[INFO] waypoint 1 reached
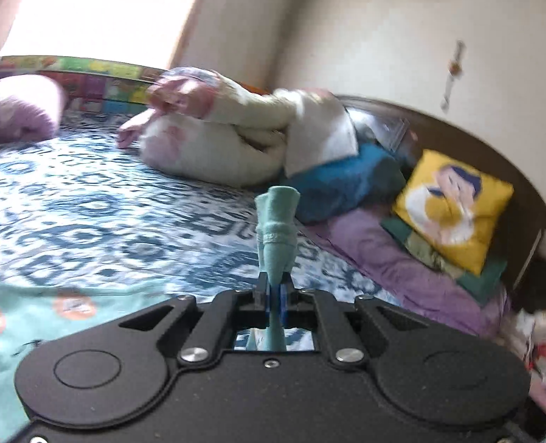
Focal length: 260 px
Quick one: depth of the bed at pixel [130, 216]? Looks like 21.9 in.
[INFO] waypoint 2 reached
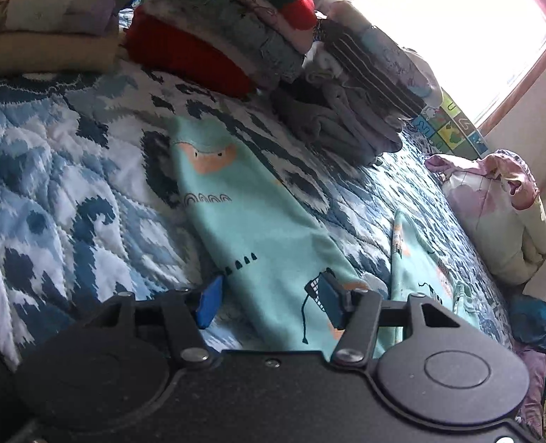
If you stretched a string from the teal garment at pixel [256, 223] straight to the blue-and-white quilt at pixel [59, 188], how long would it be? It's about 5.5 in.
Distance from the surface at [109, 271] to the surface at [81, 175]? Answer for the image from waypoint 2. Straight line: 2.8 in.
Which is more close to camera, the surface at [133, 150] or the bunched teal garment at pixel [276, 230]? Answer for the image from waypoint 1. Should be the bunched teal garment at pixel [276, 230].
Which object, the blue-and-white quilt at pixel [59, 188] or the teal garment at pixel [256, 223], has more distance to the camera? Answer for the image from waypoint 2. The teal garment sits farther back.
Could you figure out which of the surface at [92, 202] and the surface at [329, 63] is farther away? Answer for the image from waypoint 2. The surface at [329, 63].
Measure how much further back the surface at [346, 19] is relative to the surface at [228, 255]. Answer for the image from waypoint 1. The surface at [346, 19] is farther by 26.8 in.
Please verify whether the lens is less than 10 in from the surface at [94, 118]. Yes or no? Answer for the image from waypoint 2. Yes
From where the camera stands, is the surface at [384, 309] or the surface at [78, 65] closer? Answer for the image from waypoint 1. Should be the surface at [384, 309].
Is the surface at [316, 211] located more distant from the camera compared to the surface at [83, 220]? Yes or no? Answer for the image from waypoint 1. Yes
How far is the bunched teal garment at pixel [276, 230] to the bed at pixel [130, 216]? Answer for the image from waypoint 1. About 21.1 in apart.
